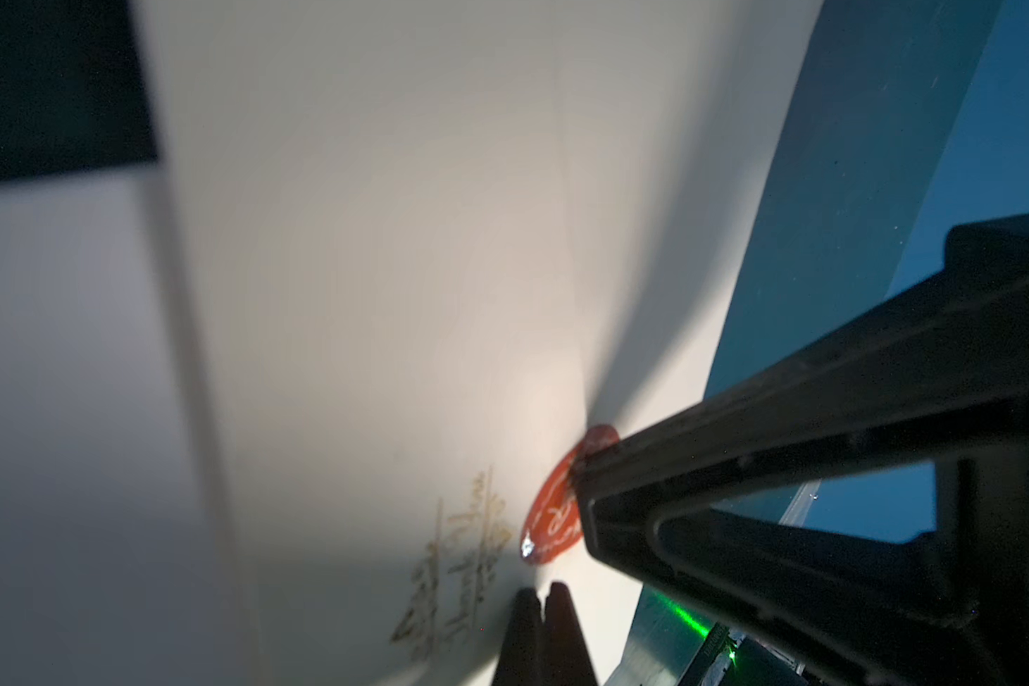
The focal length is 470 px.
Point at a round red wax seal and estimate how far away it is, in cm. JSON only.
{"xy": [560, 510], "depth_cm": 9.3}
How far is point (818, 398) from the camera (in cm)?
6.4
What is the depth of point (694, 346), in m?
0.117
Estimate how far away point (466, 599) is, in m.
0.079
